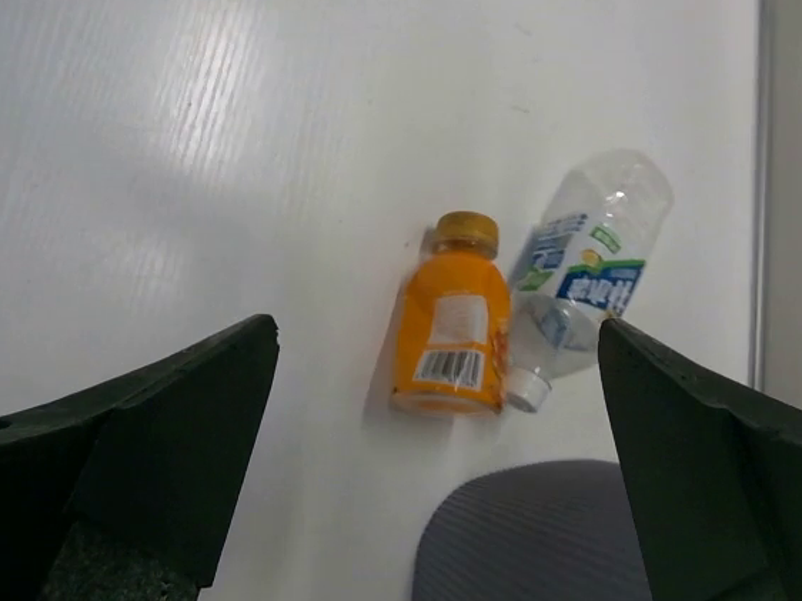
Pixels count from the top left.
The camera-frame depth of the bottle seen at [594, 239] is 357 mm.
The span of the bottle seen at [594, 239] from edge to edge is 72 mm.
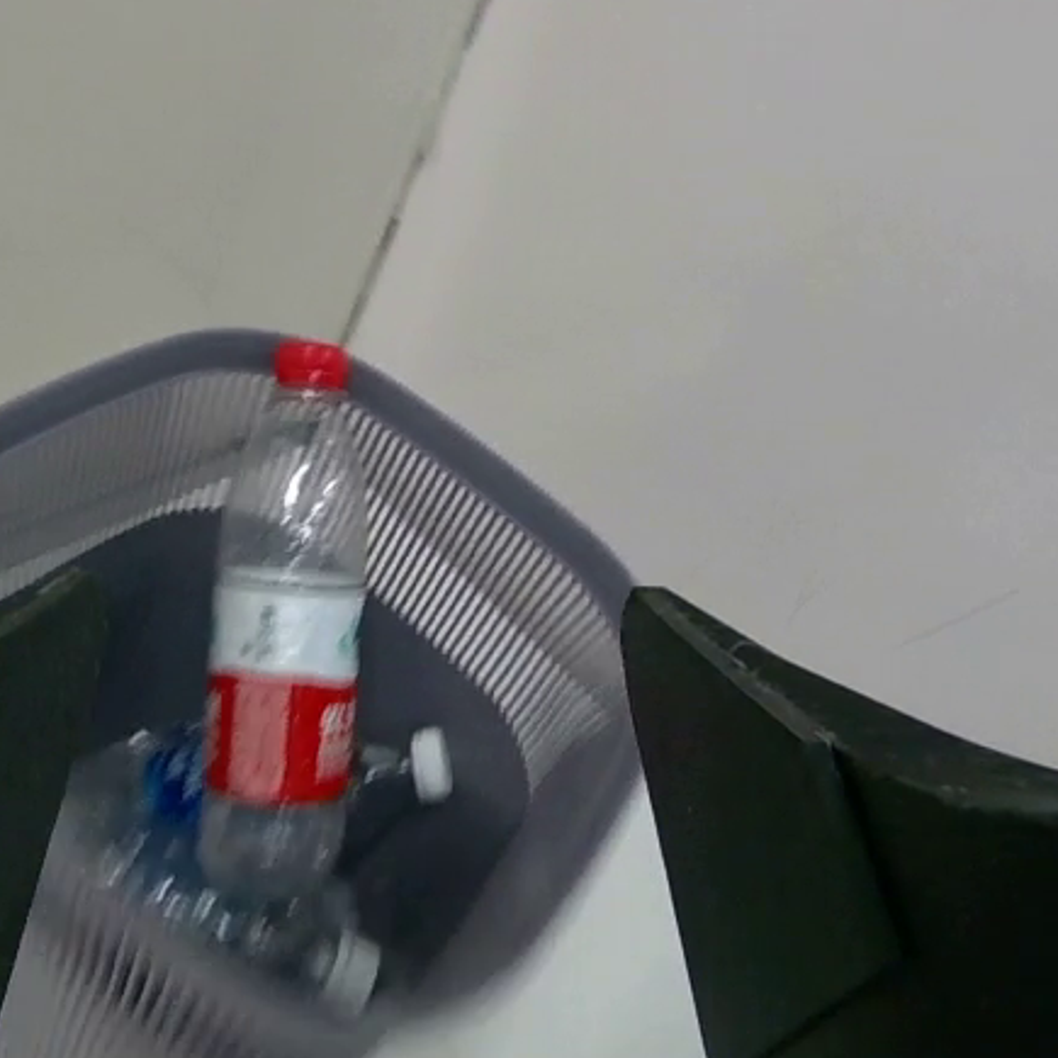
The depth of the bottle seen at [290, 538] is 401 mm.
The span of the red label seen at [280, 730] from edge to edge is 61 mm.
